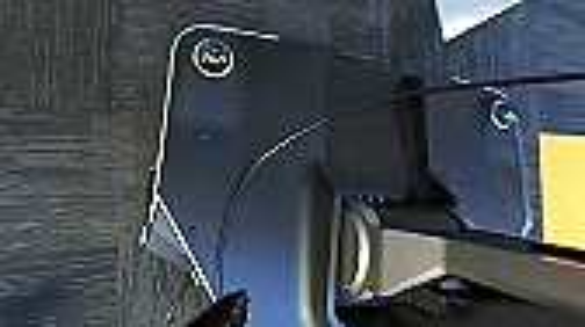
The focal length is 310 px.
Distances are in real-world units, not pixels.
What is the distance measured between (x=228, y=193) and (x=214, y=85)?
0.149 meters

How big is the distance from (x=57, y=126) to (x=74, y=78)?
102mm

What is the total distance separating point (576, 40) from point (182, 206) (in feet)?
4.872

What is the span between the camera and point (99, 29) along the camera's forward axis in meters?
0.628

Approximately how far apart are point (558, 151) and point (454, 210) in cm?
95.4

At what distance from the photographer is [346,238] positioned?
399 millimetres

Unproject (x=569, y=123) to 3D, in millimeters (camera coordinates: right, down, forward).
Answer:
(996, -173, 1098)

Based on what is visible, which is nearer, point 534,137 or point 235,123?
point 235,123

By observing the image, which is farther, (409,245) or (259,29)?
(259,29)

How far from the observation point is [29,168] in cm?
58.0

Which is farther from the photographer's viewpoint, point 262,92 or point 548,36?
point 548,36

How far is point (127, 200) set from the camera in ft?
2.072

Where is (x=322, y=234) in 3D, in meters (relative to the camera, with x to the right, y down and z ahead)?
(0.045, 0.083, 0.415)

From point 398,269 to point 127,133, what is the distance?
0.572 meters

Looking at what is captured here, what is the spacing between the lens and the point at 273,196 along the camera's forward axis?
42.7 cm

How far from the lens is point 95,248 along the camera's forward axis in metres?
0.610

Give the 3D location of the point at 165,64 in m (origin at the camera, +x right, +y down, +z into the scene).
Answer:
(-0.264, -0.232, 0.667)

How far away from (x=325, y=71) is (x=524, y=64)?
92.4 cm

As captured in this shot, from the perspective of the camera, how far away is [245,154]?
425 mm

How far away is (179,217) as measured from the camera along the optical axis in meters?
0.384

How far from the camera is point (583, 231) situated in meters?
1.095

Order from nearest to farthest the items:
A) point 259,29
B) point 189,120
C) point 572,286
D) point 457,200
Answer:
point 572,286
point 189,120
point 457,200
point 259,29

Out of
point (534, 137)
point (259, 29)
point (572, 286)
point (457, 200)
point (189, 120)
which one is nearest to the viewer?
point (572, 286)
